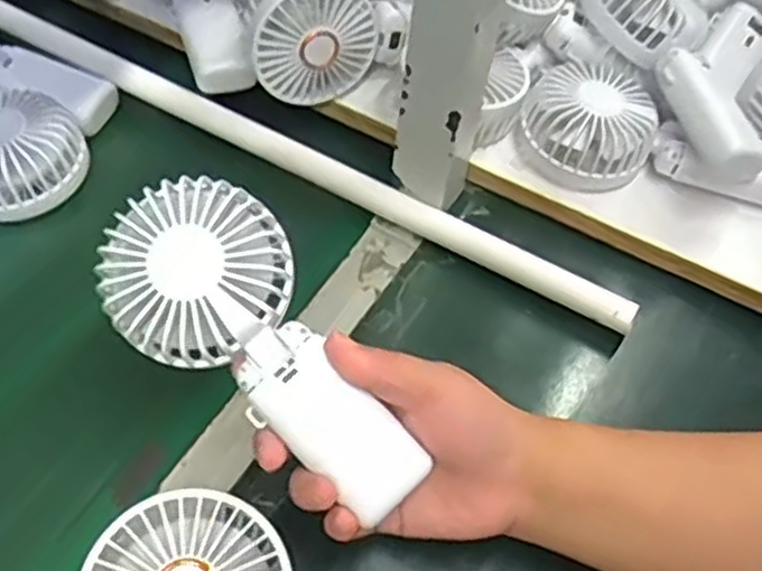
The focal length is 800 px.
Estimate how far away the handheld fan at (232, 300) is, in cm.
36.9
